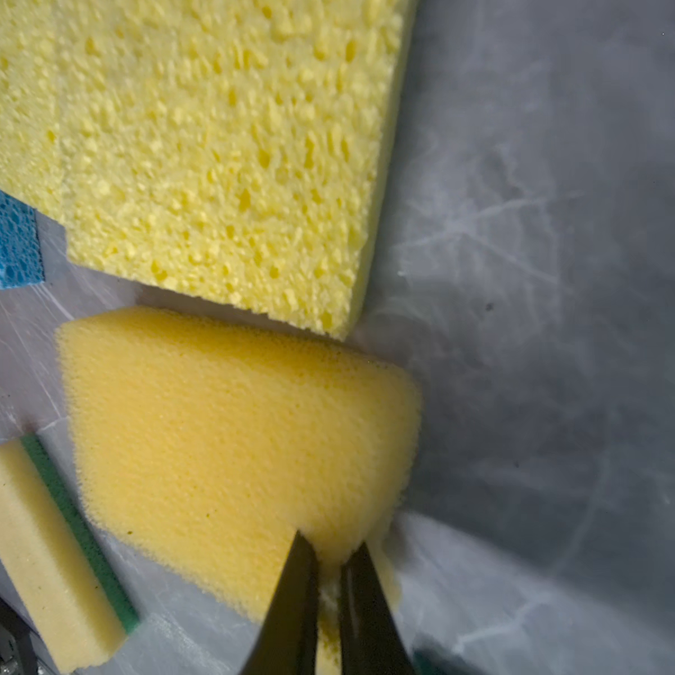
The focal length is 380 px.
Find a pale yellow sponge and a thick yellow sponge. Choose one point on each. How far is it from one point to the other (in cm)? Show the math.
Pale yellow sponge: at (230, 106), depth ≈ 7.9 cm
Thick yellow sponge: at (245, 434), depth ≈ 9.2 cm
Offset across the image ≈ 6.8 cm
Depth offset = 9.2 − 7.9 = 1.3 cm
Total distance = √(offset across the image² + depth offset²) = √(6.8² + 1.3²) = 6.9 cm
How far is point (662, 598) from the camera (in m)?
0.080
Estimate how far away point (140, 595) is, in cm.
19.6
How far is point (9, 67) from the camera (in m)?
0.122
